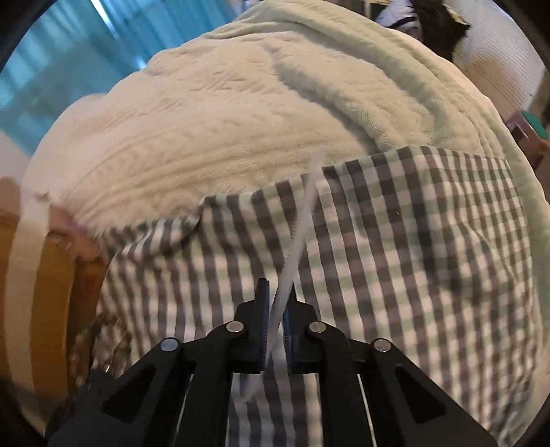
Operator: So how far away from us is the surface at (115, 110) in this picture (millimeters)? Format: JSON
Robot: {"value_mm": 296}
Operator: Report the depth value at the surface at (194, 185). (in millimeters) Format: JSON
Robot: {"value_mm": 165}
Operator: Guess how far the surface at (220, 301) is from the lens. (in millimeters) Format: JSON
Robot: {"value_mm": 134}
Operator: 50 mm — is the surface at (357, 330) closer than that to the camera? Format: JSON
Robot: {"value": false}
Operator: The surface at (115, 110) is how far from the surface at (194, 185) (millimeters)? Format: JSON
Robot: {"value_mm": 365}
